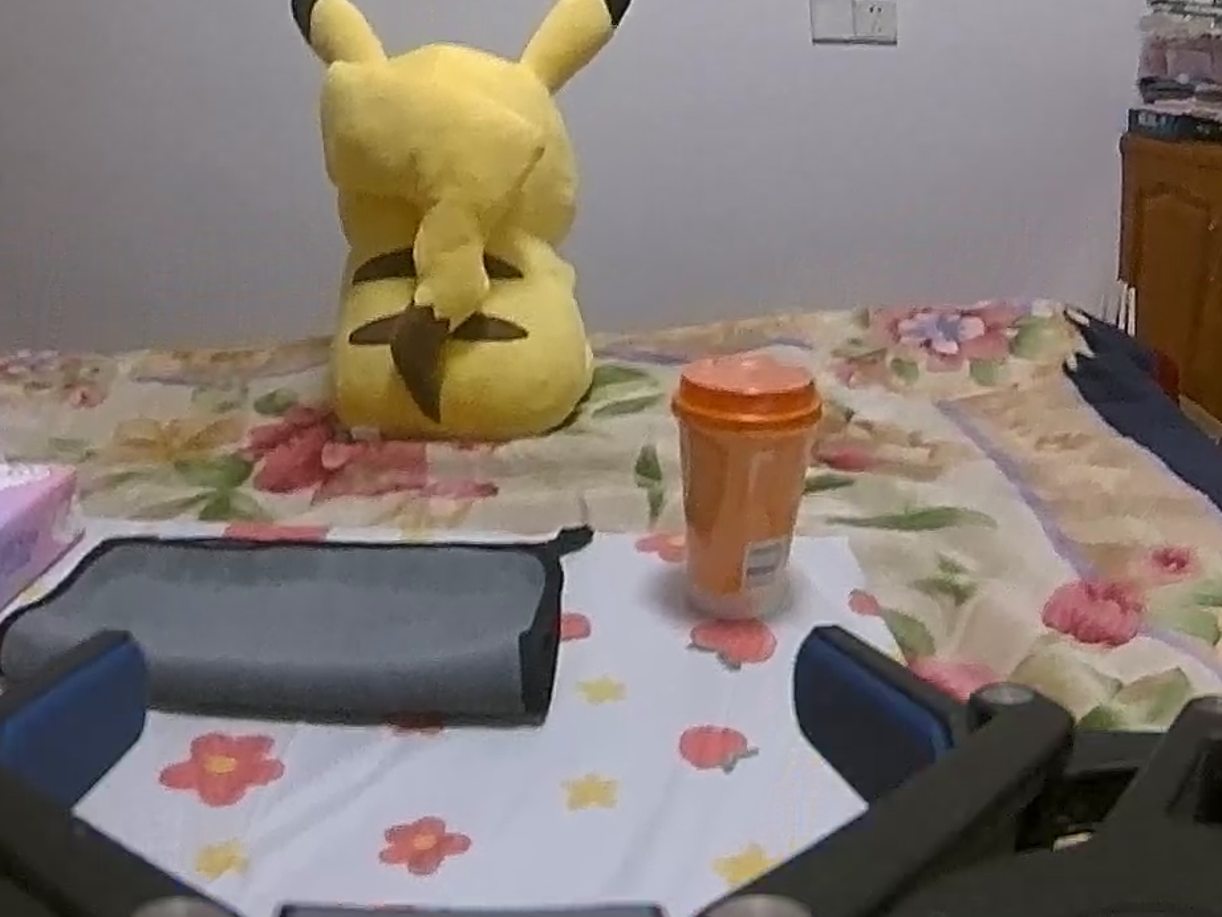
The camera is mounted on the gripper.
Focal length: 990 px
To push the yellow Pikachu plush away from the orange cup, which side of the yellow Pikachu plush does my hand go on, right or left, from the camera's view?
right
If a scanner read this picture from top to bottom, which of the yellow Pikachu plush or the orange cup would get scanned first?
the yellow Pikachu plush
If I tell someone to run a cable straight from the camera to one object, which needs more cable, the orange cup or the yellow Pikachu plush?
the yellow Pikachu plush
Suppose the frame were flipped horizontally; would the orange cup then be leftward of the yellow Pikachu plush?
yes
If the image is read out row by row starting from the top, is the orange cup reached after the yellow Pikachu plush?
yes
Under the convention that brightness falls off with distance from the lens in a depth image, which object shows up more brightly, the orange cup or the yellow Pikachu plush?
the orange cup
